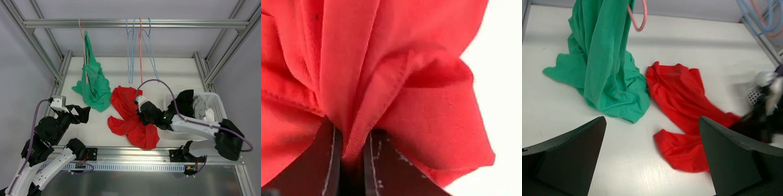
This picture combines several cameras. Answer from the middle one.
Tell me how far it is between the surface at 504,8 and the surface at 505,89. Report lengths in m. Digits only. 0.043
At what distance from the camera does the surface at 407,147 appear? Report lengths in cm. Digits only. 12.9
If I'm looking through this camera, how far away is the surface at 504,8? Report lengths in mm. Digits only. 209
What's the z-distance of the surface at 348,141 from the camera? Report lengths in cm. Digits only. 12.3
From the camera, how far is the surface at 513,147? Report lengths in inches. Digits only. 8.7
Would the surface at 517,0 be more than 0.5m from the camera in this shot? no
